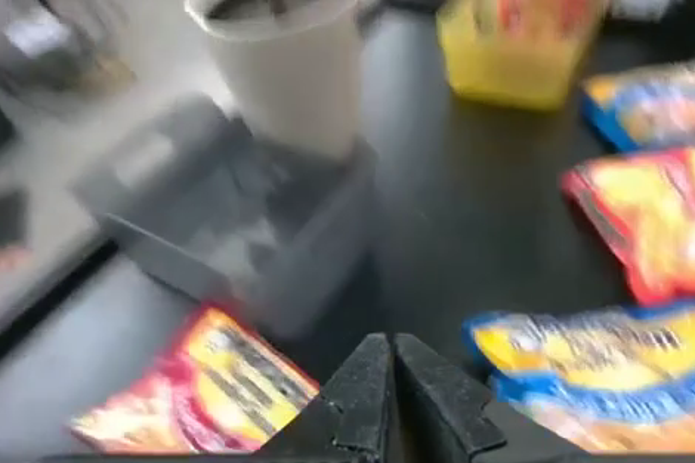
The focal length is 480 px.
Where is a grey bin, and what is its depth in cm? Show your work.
Position in the image: (235, 216)
Endpoints: (118, 147), (360, 258)
Size in the image = sqrt((360 - 118)^2 + (258 - 147)^2) = 266 px
True size ≈ 21.1 cm
Depth = focal length * true size / size in the image = 480 * 21.1 / 266 = 38.1 cm
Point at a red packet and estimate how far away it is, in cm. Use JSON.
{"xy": [222, 392], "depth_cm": 26.1}
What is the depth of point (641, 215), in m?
0.306
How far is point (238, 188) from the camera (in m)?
0.440
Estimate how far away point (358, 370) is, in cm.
8.5
